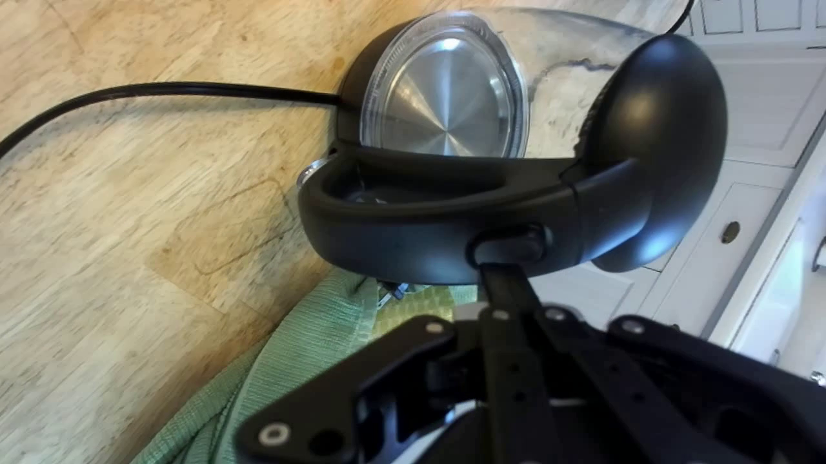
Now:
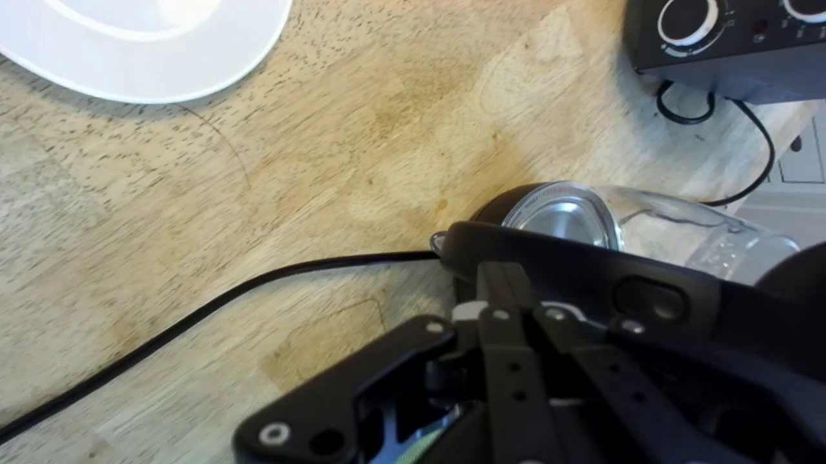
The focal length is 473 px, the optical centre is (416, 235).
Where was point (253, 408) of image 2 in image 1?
[151, 310]
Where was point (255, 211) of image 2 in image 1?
[96, 82]
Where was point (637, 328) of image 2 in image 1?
on the gripper
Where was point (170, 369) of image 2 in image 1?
[33, 280]
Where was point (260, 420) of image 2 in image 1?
on the gripper
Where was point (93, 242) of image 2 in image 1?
out of view
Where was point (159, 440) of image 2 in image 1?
[43, 356]
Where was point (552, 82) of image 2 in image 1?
out of view
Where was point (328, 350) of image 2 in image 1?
[228, 240]
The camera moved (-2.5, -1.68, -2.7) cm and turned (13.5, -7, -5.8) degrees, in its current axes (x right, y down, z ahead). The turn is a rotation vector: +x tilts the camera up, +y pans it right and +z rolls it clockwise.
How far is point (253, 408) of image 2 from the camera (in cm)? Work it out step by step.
Match in image 1: (151, 310)
Lens distortion: small
Without the rotation = (151, 310) rotated by (-13.5, 7, 5.8) degrees = (198, 397)
Parallax in x = 198 − 253 = -55 px
Pixels from centre = 198 − 416 = -218 px
Depth = (focal length × move right − pixels from centre × move ahead) ÷ parallax = (473 × (-2.5) − (-218) × (-2.7)) ÷ (-55) = (-1182.5 − 588.6) ÷ (-55) = -1771.1 ÷ (-55) = 32.2 cm
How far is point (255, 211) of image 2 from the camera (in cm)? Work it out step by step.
Match in image 1: (96, 82)
Lens distortion: small
Without the rotation = (96, 82) rotated by (-13.5, 7, 5.8) degrees = (197, 180)
Parallax in x = 197 − 255 = -58 px
Pixels from centre = 197 − 416 = -219 px
Depth = (focal length × move right − pixels from centre × move ahead) ÷ parallax = (473 × (-2.5) − (-219) × (-2.7)) ÷ (-58) = (-1182.5 − 591.3) ÷ (-58) = -1773.8 ÷ (-58) = 30.6 cm
